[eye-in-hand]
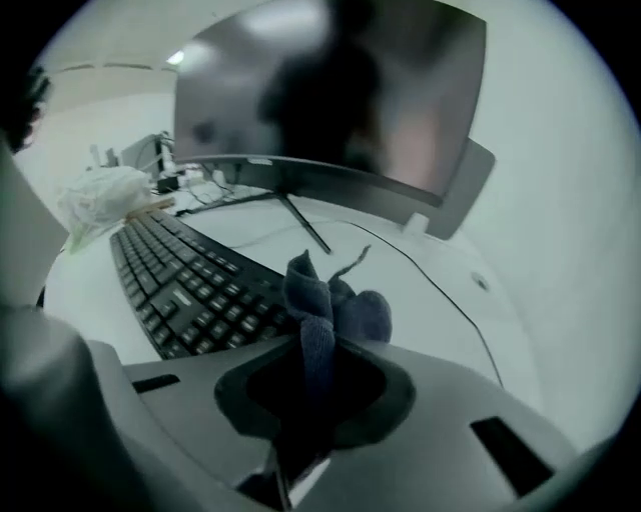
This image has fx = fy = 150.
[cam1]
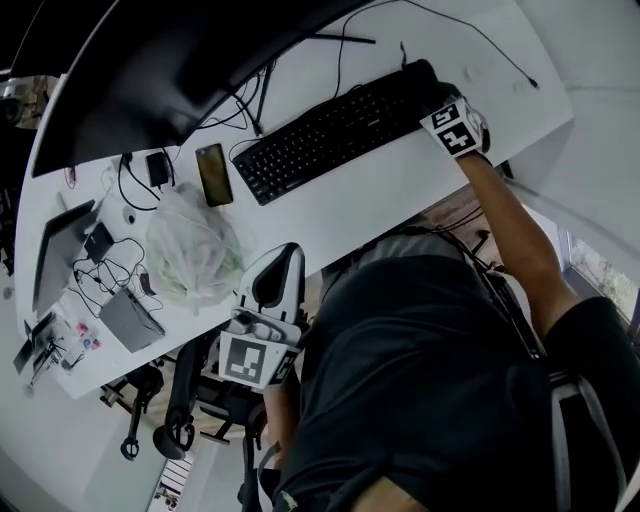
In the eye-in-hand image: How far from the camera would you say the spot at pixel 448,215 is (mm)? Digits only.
278
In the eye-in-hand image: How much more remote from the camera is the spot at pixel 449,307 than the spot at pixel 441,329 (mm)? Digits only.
25
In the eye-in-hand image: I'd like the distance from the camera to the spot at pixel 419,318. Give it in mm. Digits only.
161
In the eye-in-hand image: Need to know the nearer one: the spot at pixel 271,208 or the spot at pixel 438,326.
spot at pixel 438,326
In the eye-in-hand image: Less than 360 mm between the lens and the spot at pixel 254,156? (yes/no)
Yes
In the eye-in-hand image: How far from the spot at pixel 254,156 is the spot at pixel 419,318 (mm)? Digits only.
351
